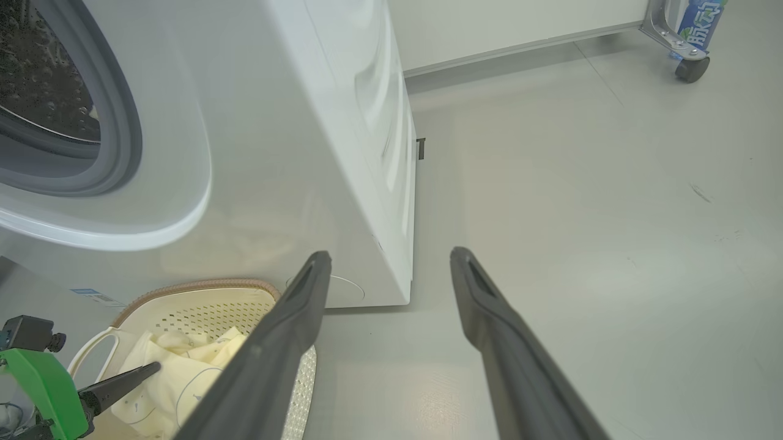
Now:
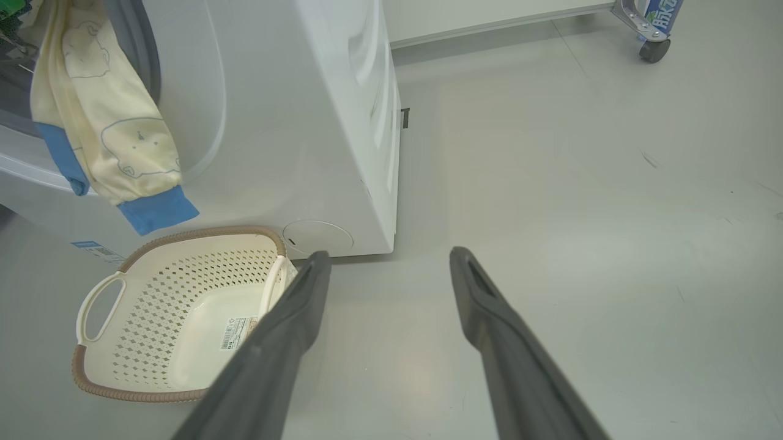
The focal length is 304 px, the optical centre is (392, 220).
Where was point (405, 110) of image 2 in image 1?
[420, 140]
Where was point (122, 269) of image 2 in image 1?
[115, 324]
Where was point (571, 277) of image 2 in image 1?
[619, 338]
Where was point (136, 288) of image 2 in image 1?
[129, 343]
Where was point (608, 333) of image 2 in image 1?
[670, 411]
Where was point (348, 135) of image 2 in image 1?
[353, 187]
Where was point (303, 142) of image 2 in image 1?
[300, 195]
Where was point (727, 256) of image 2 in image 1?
out of view
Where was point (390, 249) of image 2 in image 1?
[406, 300]
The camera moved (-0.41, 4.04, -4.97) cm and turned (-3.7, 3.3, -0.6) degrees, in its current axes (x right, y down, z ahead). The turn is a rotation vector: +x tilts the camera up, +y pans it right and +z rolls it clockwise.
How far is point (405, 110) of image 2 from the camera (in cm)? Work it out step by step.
In image 1: (420, 140)
Lens distortion: small
With the camera's turn undone = (420, 140) rotated by (3.7, -3.3, 0.6) degrees = (404, 119)
Disparity in y = 119 − 110 = 9 px, too small to triangulate
Estimated depth ≈ 75.3 cm
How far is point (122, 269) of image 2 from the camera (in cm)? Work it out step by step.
In image 1: (115, 324)
Lens distortion: too large to triangulate
Estimated depth ≈ 44.5 cm
